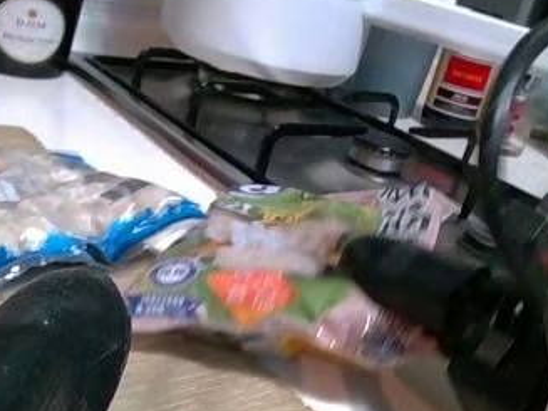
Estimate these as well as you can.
(1) Could you check if the orange-labelled packet seen at [243, 297] is closer to the camera than 7.4 inches? (yes/no)
Solution: no
(2) Judging from the image, how far is the orange-labelled packet seen at [243, 297] from the surface at [94, 307] in inches? A rough figure will do.
Solution: ~7 inches
(3) Tell me the distance from the camera to the surface at [94, 307]. Use inches. A rough figure will do.
Solution: ~3 inches
